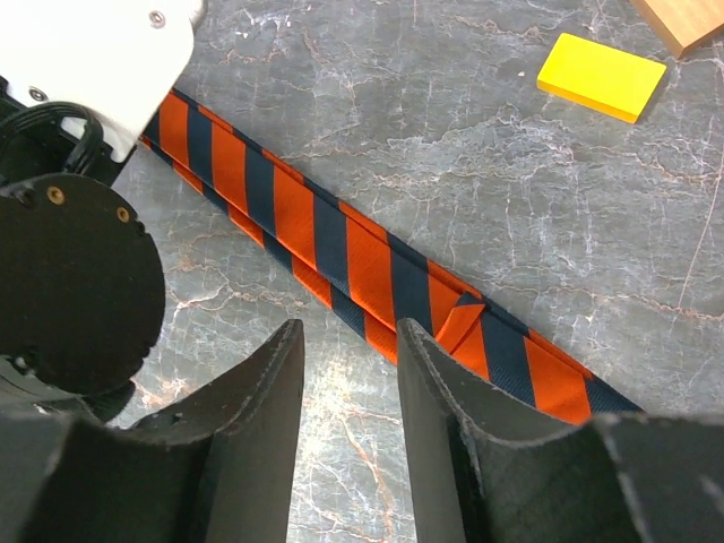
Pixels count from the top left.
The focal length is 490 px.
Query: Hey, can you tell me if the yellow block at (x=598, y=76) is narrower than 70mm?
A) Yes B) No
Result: A)
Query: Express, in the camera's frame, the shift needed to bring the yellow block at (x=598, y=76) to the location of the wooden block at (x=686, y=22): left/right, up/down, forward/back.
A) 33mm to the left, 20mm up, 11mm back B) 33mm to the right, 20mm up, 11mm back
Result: B)
